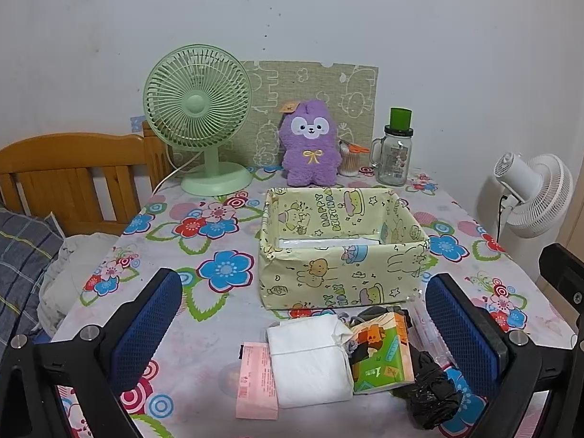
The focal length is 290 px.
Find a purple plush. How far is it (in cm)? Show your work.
Pixel: (309, 150)
Opposite edges: (283, 147), (338, 141)
Size in the image = √((338 - 283)² + (147 - 141)²) = 55 px
Actual size ≈ 13.4 cm
Depth = focal length × actual size / size in the image = 290 × 13.4 / 55 = 70.7 cm
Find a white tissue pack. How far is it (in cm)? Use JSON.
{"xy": [309, 365], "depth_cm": 23.6}
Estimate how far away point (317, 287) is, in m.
0.32
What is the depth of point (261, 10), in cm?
64.0
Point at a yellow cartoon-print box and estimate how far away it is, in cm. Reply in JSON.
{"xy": [342, 264], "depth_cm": 30.8}
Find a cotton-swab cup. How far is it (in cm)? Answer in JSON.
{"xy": [348, 161], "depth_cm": 73.7}
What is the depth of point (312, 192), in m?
0.44
